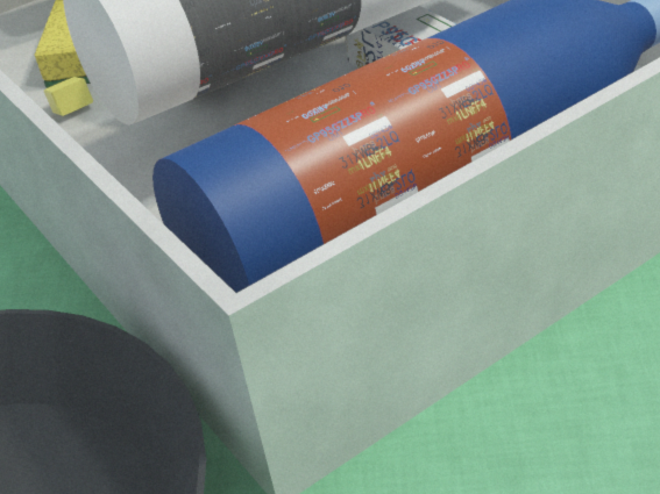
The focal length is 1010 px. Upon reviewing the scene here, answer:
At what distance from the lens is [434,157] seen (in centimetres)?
47.5

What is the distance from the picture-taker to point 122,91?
576 mm

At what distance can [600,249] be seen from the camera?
51.1 centimetres

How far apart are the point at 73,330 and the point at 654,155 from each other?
0.301 metres

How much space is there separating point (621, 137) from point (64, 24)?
1.559ft

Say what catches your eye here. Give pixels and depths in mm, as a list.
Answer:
- block (69, 95): 723 mm

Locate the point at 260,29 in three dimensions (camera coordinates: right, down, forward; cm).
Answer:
(-4.0, -12.6, 58.4)

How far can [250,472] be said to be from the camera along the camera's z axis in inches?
18.35

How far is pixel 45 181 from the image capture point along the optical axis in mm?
546

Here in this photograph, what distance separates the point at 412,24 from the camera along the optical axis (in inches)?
27.41

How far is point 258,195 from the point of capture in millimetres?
438

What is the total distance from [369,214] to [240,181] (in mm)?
64

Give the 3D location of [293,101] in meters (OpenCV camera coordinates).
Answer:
(-0.017, -0.069, 0.480)

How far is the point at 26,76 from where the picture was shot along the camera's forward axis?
2.592ft
